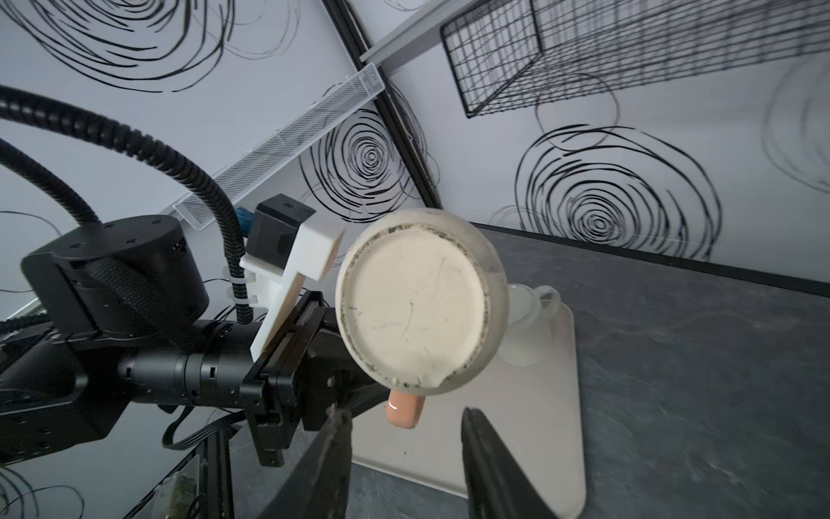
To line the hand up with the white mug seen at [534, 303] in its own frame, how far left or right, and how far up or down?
It's 17.6 cm right and 13.9 cm down in the gripper's frame.
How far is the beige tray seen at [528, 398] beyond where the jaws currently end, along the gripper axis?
Roughly 20.1 cm.
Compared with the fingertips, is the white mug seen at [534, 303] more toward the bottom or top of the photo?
The white mug seen at [534, 303] is nearer the top of the photo than the fingertips.
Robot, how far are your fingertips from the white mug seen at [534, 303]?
Approximately 34.1 cm.
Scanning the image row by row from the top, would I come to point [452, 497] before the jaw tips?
No.
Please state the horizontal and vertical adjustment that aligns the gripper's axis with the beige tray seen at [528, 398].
You'd move 16.7 cm right and 24.2 cm down.
